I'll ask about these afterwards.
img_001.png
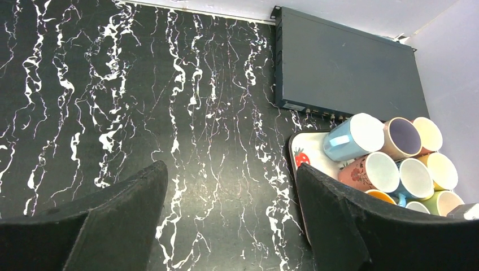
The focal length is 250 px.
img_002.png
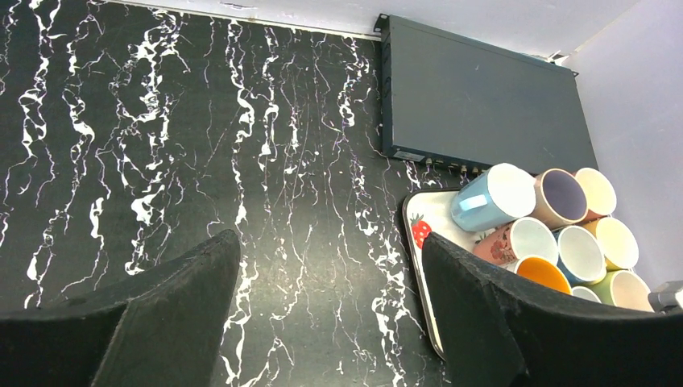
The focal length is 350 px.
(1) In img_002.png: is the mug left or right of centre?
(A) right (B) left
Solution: (A)
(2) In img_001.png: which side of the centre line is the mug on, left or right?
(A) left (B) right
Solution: (B)
